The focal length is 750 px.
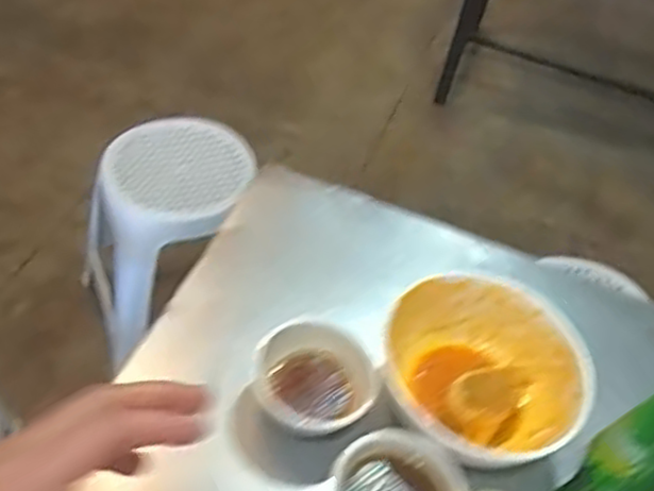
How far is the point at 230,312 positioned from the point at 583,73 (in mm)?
2171

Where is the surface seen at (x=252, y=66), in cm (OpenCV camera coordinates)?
(-23.4, -56.2, 232.5)

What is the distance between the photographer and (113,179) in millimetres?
1321

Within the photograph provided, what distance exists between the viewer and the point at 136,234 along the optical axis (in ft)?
4.28

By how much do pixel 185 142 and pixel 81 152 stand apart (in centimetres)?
89.7

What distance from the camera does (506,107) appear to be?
2.30 metres

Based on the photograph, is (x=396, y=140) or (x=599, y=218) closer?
(x=599, y=218)

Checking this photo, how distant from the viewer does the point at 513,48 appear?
2.68m

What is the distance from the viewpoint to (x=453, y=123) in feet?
7.49

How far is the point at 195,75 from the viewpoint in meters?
2.27

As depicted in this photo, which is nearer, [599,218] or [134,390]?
[134,390]

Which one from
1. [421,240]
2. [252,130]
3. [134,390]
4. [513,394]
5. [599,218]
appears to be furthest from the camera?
[252,130]

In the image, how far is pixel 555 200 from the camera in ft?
6.65

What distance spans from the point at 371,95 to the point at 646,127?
0.86 metres

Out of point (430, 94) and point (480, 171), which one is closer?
point (480, 171)

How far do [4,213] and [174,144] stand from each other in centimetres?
60.6

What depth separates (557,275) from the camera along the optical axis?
846 millimetres

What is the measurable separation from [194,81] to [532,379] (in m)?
1.80

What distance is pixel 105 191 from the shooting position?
1327 millimetres

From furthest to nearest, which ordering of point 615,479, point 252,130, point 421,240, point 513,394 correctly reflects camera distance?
point 252,130 → point 421,240 → point 513,394 → point 615,479

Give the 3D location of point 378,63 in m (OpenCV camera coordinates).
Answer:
(0.168, -0.601, 2.447)

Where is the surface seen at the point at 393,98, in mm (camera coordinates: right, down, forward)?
(210, -463, 2344)

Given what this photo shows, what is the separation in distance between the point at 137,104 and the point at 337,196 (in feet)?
4.89
